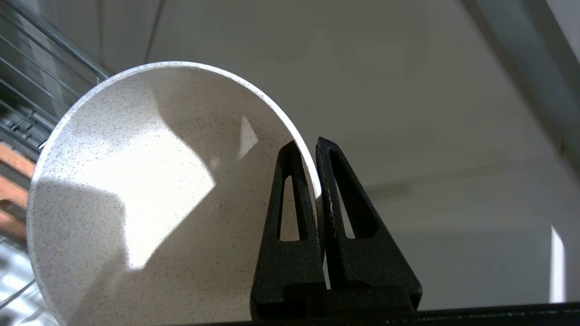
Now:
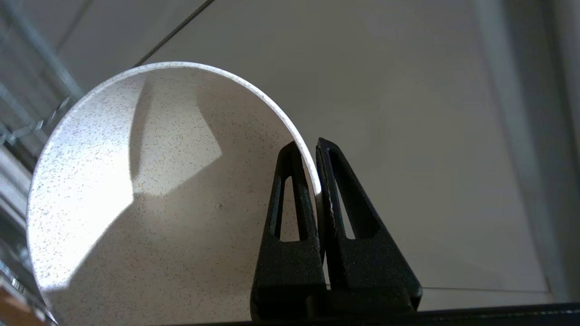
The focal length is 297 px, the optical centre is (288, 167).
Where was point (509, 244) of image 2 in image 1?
[506, 119]
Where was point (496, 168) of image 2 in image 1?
[461, 45]
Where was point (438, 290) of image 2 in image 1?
[458, 180]
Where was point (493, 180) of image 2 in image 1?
[464, 58]
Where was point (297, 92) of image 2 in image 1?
[270, 28]
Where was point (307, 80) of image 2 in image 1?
[272, 14]
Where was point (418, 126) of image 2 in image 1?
[376, 25]
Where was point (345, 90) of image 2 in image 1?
[305, 13]
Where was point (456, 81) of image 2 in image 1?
out of view
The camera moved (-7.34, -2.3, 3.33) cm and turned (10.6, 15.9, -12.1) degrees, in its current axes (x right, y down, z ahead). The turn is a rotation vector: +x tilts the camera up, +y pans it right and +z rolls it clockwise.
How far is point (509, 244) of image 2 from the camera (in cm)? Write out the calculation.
Match in image 1: (506, 119)
Lens distortion: small
Corrected for the turn = (506, 119) rotated by (-10.6, -15.9, 12.1) degrees = (398, 209)
Shift in x = 398 - 509 = -111 px
Pixels from centre = 398 - 288 = 110 px
Depth = (focal length · move right - pixels from centre · move ahead) / shift = (297 · (-7.34) - 110 · 3.33) / (-111) = (-2179.98 - 366.3) / (-111) = -2546.28 / (-111) = 22.9 cm
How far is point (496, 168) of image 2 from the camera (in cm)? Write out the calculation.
Match in image 1: (461, 45)
Lens distortion: small
Corrected for the turn = (461, 45) rotated by (-10.6, -15.9, 12.1) degrees = (372, 140)
Shift in x = 372 - 496 = -124 px
Pixels from centre = 372 - 288 = 84 px
Depth = (focal length · move right - pixels from centre · move ahead) / shift = (297 · (-7.34) - 84 · 3.33) / (-124) = (-2179.98 - 279.72) / (-124) = -2459.7 / (-124) = 19.8 cm
